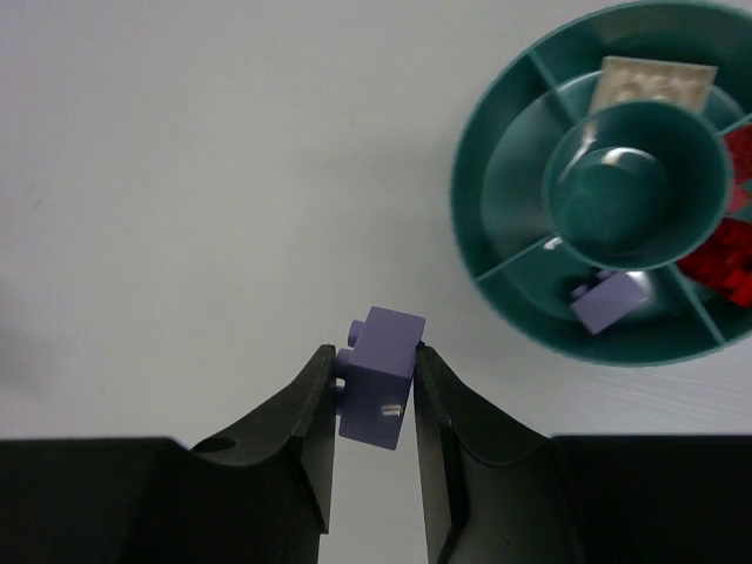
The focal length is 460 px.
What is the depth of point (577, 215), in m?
0.26
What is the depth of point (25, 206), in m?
0.48
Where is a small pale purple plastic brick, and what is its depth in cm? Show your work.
Location: (380, 364)
Endpoints: (358, 439), (387, 311)
Size in pixels = √((387 - 358)² + (439 - 311)²) = 131 px
Real size ≈ 4.1 cm
Distance from the camera = focal length · real size / size in pixels = 460 · 4.1 / 131 = 14.4 cm
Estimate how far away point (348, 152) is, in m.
0.34
